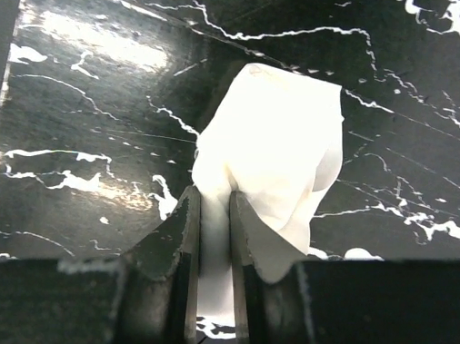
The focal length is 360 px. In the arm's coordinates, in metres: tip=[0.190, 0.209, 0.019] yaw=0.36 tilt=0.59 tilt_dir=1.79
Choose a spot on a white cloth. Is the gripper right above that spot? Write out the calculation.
White cloth: pixel (270, 143)
Going straight down, the gripper lands at: (216, 198)
Error right in the image ≈ 0.021 m
Error up in the image ≈ 0.024 m
Image right, in the arm's axes = (cos(yaw), sin(yaw)) = (cos(0.36), sin(0.36)) = (0.936, 0.352)
Image up, in the arm's axes = (-sin(yaw), cos(yaw)) = (-0.352, 0.936)
Move = error right × image right + error up × image up = 0.021 × (0.936, 0.352) + 0.024 × (-0.352, 0.936) = (0.011, 0.030) m
New position = tip + move = (0.190, 0.209) + (0.011, 0.030) = (0.201, 0.239) m
Distance to move = √(0.011² + 0.030²) = 0.032 m
Lined up (within 0.02 m)? 0.032 ≥ 0.02, so no
